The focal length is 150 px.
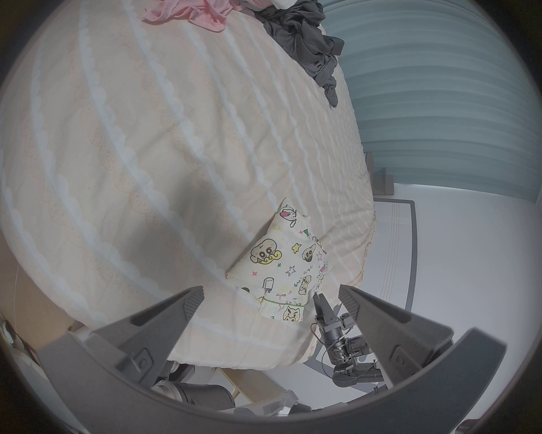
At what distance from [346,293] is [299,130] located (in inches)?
13.59

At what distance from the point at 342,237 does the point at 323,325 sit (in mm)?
368

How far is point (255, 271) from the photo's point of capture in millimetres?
217

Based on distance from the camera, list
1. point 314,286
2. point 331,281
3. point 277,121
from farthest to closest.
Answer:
point 331,281 > point 314,286 > point 277,121

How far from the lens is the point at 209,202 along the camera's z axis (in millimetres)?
182

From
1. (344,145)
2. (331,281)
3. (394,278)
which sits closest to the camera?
(331,281)

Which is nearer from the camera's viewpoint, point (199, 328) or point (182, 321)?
point (182, 321)

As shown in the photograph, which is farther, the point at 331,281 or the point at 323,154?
the point at 331,281

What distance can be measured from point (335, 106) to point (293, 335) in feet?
2.776

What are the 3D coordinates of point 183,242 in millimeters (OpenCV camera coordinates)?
(-106, 31, 160)

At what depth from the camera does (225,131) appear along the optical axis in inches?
7.27

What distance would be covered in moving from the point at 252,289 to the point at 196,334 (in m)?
0.120

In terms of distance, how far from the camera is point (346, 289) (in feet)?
0.281

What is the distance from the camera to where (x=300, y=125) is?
0.319 metres

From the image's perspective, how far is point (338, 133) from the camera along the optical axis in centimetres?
53.5

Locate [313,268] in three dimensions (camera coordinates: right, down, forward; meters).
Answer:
(0.099, 0.117, 0.313)

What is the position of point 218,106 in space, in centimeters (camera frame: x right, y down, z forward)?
(-7.3, -15.7, 16.9)

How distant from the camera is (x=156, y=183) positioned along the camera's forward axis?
0.132 m

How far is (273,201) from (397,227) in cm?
121.9

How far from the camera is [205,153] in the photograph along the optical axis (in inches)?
6.70

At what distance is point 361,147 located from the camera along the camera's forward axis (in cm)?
91.9

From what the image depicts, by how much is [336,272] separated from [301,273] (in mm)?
349

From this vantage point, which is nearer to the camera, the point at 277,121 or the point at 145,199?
the point at 145,199
